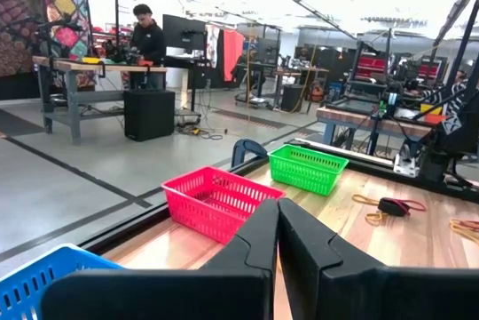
Looking at this image, would you say the blue basket located at (7, 300) sits within 10 cm of the gripper's fingertips in a direct line?
A: Yes B: No
B: No
where is the red basket located at (218, 213) relative to the blue basket located at (7, 300) in camera left/right, up/down, forward/back terms?
A: left 15.0 cm, down 4.4 cm, forward 14.3 cm B: right 15.0 cm, down 4.4 cm, forward 14.3 cm C: left 15.0 cm, up 4.4 cm, forward 14.3 cm D: right 15.0 cm, up 4.4 cm, forward 14.3 cm
D: right 15.0 cm, up 4.4 cm, forward 14.3 cm
